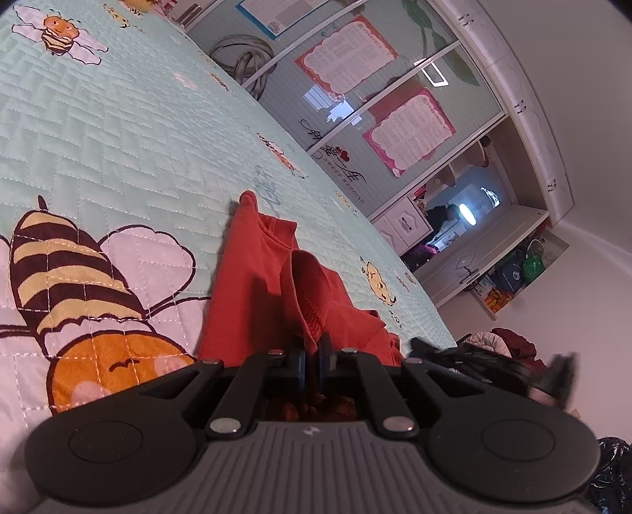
What's the as-the-crow-flies distance from pixel x=144, y=42 to pixel x=454, y=273? In m, please. Reply in plain English.
A string stretched from pixel x=144, y=42 to pixel x=454, y=273 would measure 2.77 meters.
Please report the distance between the lens and pixel x=527, y=156. In m, please. Reply in plain English.
From the lens, pixel x=527, y=156 is about 1.93 meters away.
How far off is pixel x=454, y=273 from whoever took this picture? In m, please. Reply in plain English.
Pixel x=454, y=273 has a depth from the camera of 2.52 meters.
Judge whether pixel x=340, y=96 lies more than 4 meters away from the camera. (Y/N)
N
Can you measure pixel x=125, y=328 to pixel x=340, y=96? In m, please. Reply in plain English.
The distance separating pixel x=125, y=328 and pixel x=340, y=96 is roughly 2.10 meters.
Range to pixel x=501, y=178? In m, please. Reply in plain English.
In this image, the depth of pixel x=501, y=178 is roughly 2.54 meters.
